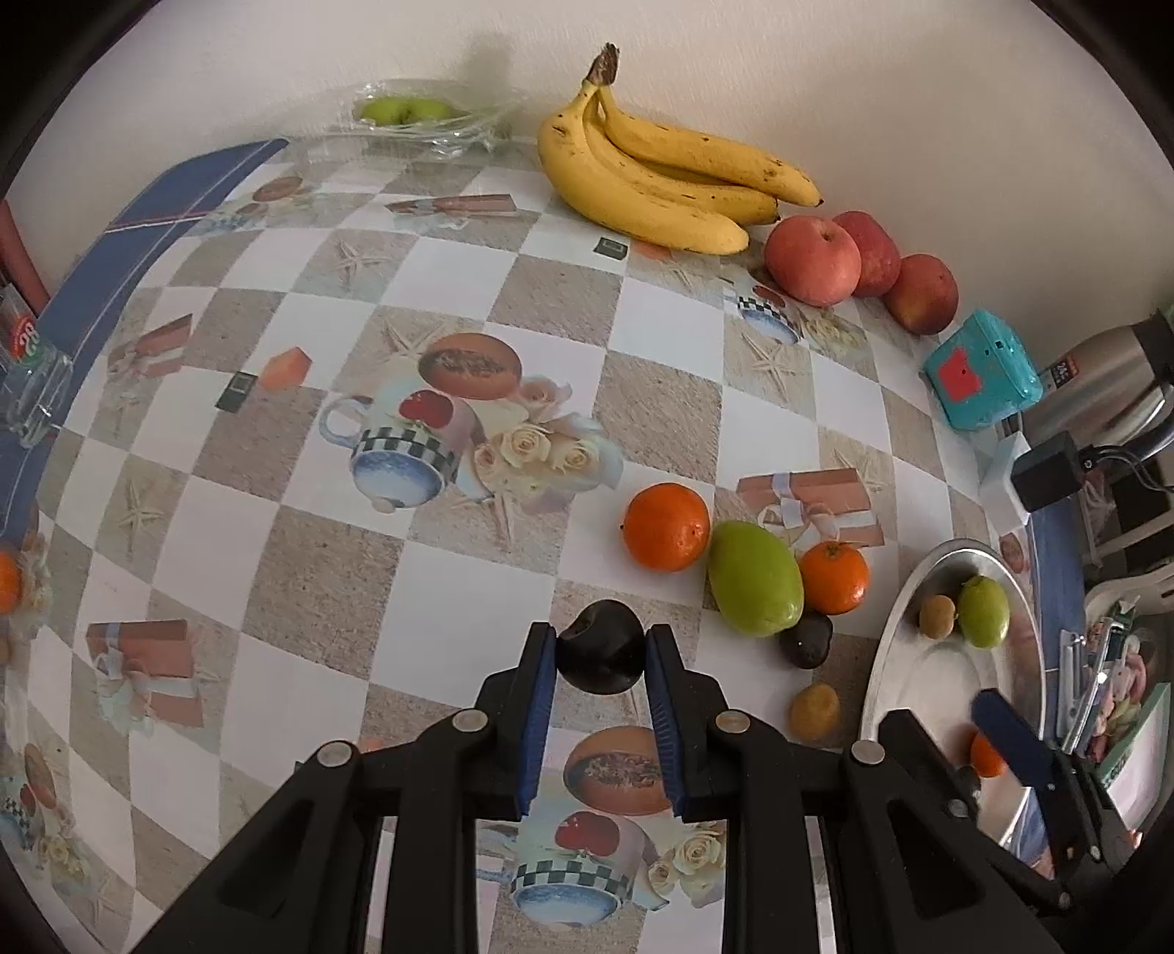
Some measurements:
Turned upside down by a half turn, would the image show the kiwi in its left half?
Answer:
Yes.
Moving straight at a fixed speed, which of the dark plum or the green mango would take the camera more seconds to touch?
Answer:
The green mango.
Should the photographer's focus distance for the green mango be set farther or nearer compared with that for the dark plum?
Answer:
Farther.
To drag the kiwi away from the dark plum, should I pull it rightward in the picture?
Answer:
Yes.
